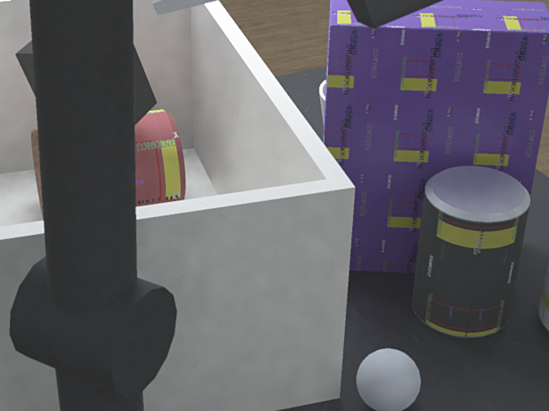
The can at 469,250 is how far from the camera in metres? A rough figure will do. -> 0.73
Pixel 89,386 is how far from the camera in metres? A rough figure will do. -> 0.53
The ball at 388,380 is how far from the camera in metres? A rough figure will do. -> 0.68
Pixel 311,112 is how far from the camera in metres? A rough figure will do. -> 1.08
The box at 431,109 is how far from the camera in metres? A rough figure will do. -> 0.77
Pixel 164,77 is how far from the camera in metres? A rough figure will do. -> 0.96
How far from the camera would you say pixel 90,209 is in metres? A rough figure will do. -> 0.48
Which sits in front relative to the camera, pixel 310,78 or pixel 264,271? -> pixel 264,271
